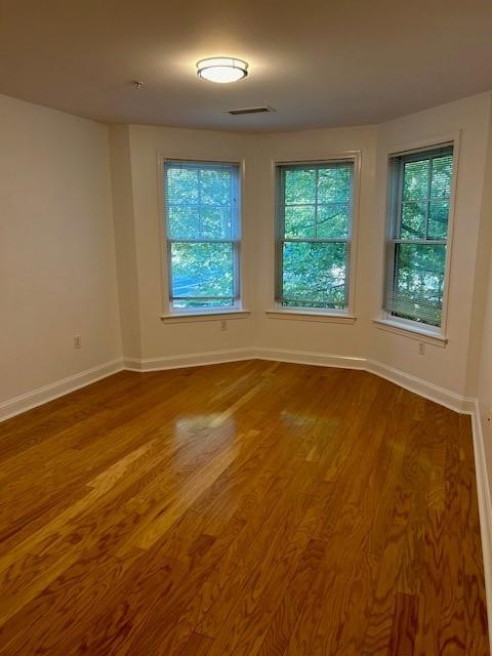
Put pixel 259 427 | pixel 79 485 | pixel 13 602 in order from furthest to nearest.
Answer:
pixel 259 427 → pixel 79 485 → pixel 13 602

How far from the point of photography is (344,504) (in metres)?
2.51

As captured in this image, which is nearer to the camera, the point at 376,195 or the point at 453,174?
the point at 453,174

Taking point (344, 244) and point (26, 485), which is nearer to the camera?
point (26, 485)

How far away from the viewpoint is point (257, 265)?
5082 mm

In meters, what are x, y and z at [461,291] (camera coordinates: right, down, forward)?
(1.69, -0.28, 3.68)

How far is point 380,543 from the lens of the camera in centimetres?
220

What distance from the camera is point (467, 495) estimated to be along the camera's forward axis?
2.58 m

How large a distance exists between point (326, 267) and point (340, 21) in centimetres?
287

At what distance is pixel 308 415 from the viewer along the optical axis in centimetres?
371

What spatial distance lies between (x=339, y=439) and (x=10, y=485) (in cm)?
209

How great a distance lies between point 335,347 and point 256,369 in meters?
0.86

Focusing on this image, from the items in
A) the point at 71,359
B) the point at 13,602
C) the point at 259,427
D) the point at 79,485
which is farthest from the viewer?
the point at 71,359

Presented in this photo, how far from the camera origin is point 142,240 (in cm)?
458

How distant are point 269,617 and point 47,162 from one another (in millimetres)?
3622

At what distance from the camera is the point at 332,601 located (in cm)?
187

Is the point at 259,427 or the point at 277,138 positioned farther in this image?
the point at 277,138

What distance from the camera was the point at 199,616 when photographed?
1789 mm

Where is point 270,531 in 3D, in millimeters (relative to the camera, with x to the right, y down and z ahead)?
(117, 991, 2289)

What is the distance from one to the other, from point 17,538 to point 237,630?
1166 mm

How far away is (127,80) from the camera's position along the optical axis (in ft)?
9.95

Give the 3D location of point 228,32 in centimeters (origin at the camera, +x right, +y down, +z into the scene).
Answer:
(-9, -144, 229)

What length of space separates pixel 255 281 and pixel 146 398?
1824mm
